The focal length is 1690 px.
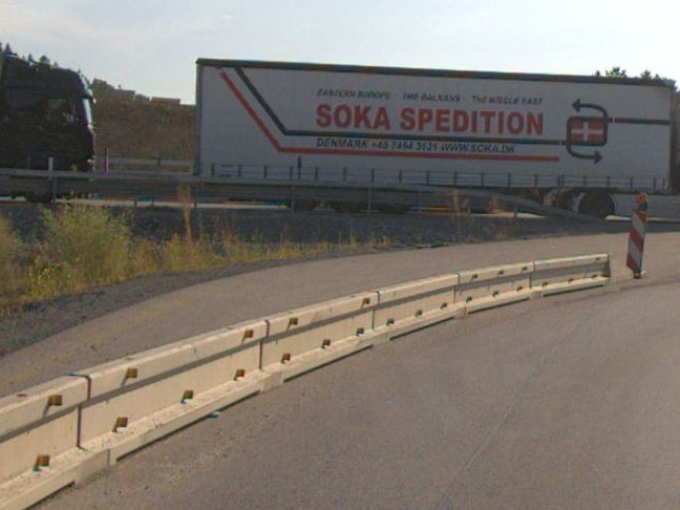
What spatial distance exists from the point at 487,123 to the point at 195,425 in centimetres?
3781

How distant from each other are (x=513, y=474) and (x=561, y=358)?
7140 mm

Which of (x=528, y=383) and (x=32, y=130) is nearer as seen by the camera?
(x=528, y=383)

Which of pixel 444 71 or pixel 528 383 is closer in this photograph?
pixel 528 383

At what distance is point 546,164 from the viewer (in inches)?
1911

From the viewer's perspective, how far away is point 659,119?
160ft

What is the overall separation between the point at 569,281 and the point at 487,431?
605 inches

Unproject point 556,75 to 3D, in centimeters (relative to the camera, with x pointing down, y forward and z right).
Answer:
(-495, 4854, 624)

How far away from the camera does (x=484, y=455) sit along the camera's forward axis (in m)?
10.1

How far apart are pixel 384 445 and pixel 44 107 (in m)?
37.8

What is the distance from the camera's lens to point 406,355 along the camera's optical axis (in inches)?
629

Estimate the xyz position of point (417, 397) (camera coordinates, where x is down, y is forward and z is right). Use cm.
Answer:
(102, 1290, 59)

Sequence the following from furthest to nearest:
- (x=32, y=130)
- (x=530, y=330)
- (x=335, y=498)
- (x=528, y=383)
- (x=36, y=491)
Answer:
(x=32, y=130)
(x=530, y=330)
(x=528, y=383)
(x=335, y=498)
(x=36, y=491)

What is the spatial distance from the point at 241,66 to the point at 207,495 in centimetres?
3933

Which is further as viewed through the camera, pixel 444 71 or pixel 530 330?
pixel 444 71

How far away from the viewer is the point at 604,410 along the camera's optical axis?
41.2ft

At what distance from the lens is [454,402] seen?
1274 centimetres

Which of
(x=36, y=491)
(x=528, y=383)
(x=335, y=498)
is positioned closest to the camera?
(x=36, y=491)

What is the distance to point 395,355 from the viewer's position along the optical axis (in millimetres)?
15949

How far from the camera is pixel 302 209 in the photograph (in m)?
45.7

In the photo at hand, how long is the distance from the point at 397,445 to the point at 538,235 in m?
31.2

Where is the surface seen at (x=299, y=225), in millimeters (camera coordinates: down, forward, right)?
(-694, 41854, -965)

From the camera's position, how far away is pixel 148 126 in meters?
71.5
